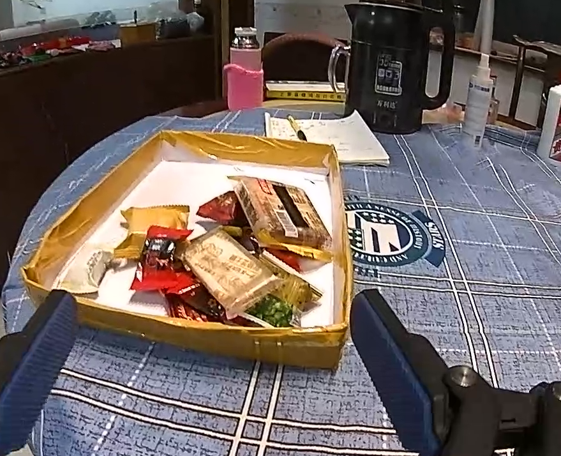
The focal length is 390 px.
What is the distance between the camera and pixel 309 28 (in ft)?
6.155

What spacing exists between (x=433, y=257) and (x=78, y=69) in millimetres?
1340

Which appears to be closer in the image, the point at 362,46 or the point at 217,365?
the point at 217,365

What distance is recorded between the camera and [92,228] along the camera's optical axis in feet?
1.100

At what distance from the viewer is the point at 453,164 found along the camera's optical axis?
581 millimetres

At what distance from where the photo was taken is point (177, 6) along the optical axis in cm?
158.4

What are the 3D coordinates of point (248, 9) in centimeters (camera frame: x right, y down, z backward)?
(-13.0, -111.0, -178.5)

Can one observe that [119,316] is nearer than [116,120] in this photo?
Yes

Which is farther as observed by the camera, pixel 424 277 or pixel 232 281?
pixel 424 277

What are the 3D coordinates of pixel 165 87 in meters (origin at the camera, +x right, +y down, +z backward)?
(-0.488, -0.610, -1.574)

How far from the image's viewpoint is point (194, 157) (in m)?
0.496

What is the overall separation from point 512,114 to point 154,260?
1.659 metres

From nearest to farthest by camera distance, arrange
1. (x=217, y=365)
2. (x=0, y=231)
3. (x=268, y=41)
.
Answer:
1. (x=217, y=365)
2. (x=0, y=231)
3. (x=268, y=41)

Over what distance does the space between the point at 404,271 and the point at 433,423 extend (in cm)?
28.3

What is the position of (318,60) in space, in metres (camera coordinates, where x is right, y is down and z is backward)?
(0.213, -0.826, -1.839)

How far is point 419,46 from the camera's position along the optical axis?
62.6cm

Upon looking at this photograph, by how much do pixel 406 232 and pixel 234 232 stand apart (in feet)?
0.602

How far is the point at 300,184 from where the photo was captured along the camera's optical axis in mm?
465

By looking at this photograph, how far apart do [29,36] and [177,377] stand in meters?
1.457

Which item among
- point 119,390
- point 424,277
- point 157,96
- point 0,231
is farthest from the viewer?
point 157,96

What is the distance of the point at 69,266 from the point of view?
11.01 inches

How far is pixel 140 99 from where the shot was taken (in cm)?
148.3

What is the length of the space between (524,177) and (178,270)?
0.563 m
